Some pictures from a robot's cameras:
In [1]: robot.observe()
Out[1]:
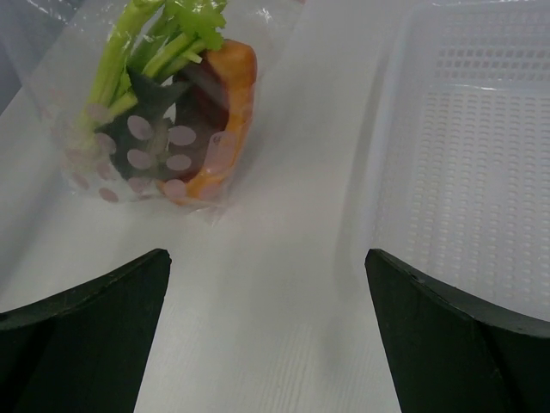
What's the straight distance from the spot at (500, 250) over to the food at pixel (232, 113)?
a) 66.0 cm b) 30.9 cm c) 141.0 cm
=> b
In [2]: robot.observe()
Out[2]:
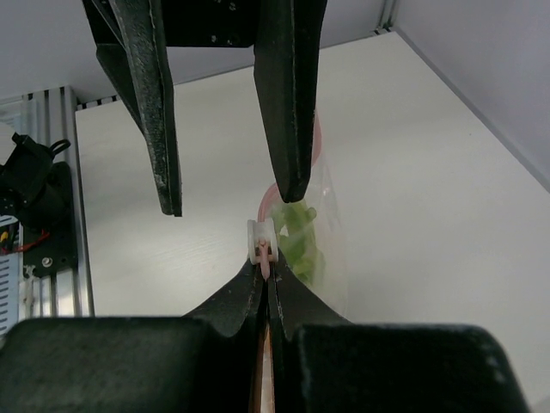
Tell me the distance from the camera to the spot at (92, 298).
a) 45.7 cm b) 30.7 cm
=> a
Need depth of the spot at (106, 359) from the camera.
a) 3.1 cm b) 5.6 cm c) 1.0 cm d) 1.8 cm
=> a
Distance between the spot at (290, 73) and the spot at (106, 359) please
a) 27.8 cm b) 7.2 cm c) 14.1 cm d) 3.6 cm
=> b
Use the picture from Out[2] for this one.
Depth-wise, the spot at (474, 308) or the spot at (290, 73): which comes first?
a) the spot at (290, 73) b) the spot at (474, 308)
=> a
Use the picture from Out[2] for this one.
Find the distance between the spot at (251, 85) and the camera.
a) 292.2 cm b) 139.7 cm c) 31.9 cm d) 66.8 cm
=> d
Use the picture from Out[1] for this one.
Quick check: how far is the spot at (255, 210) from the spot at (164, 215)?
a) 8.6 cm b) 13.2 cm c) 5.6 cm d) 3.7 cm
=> b
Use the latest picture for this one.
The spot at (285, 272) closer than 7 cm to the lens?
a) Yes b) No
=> b
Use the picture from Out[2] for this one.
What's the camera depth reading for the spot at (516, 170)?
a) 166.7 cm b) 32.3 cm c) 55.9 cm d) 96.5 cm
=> c
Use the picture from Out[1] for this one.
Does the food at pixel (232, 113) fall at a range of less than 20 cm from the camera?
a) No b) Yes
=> a
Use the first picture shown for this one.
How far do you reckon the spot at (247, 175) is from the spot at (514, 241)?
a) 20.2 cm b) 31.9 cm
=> b
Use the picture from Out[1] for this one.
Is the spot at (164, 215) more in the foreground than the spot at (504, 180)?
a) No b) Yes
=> a
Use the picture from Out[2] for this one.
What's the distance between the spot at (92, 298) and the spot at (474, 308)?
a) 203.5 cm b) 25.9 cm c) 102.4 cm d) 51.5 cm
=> d
